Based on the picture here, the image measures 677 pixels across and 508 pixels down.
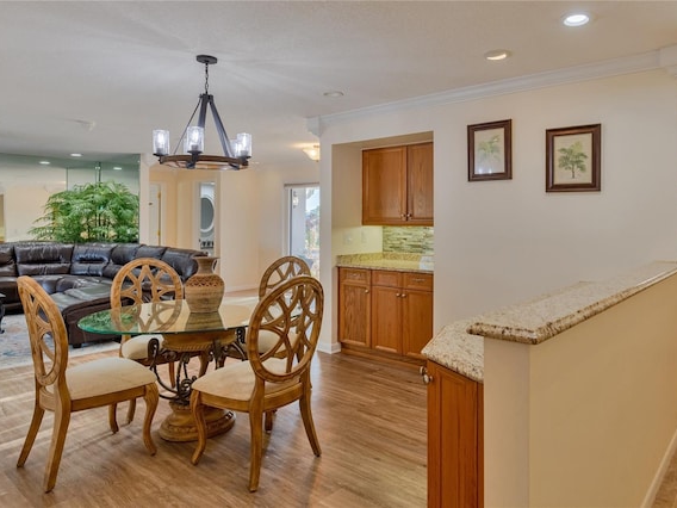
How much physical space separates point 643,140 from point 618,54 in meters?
0.56

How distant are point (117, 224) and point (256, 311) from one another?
6.69 metres

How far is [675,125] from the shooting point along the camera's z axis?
3.04m

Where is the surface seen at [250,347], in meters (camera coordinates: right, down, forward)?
(-0.41, 0.43, 2.32)

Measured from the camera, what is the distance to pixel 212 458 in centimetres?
270

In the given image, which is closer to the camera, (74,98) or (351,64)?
(351,64)

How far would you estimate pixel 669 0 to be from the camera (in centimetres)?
233

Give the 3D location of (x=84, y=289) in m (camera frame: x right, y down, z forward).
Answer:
(-2.90, 0.40, 5.76)

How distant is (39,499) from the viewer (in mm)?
2311

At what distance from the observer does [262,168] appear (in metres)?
8.99

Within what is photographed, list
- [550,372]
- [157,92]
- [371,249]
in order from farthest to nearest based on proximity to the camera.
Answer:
[371,249] → [157,92] → [550,372]

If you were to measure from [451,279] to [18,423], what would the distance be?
3163 mm

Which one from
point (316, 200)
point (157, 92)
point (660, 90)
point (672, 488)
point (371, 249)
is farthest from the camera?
point (316, 200)

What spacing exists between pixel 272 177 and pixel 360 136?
437 cm

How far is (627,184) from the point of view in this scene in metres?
3.21

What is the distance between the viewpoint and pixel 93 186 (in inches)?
321

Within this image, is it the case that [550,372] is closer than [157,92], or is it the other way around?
[550,372]

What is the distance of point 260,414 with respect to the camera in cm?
240

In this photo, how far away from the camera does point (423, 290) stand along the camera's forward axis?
4.32 meters

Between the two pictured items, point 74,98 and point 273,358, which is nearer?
point 273,358

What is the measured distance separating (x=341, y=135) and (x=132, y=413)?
3.00 m

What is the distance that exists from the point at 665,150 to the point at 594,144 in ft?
1.37

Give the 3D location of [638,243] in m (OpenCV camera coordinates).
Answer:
(1.93, -0.07, 3.17)
